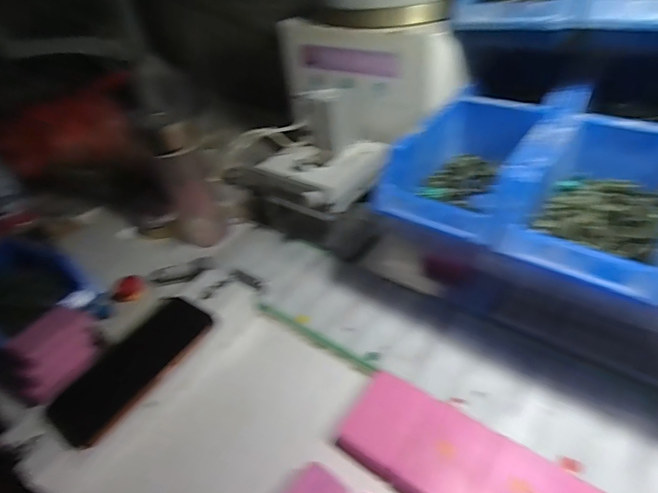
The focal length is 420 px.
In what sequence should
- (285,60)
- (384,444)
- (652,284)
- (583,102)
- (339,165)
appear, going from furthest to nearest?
(285,60), (339,165), (583,102), (384,444), (652,284)

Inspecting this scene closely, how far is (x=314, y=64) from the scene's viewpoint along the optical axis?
1.960 feet

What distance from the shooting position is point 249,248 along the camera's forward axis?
0.613m

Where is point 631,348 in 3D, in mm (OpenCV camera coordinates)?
(301, 102, 412)

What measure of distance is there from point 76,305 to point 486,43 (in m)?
0.593

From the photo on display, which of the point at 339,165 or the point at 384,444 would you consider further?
the point at 339,165

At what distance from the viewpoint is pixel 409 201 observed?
0.411 metres

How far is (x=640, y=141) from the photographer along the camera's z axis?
38.5 centimetres

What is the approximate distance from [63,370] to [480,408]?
1.451 ft

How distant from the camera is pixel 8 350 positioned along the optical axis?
0.461 meters

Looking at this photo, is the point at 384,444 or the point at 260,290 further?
the point at 260,290

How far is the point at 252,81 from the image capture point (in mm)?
1385

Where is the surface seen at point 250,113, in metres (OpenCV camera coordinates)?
(-0.253, -0.426, 1.331)

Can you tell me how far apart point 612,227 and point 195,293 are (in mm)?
426

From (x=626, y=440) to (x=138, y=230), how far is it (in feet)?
2.244

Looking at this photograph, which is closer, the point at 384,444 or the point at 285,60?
the point at 384,444

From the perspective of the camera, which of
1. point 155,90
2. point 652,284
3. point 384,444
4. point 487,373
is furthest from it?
point 155,90

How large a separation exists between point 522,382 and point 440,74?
354mm

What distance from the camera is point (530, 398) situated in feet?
1.254

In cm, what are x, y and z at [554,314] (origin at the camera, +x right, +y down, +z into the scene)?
(24.7, 7.4, 45.5)

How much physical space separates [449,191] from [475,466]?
0.863ft

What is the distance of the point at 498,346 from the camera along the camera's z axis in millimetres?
429

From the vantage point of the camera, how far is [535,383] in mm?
393
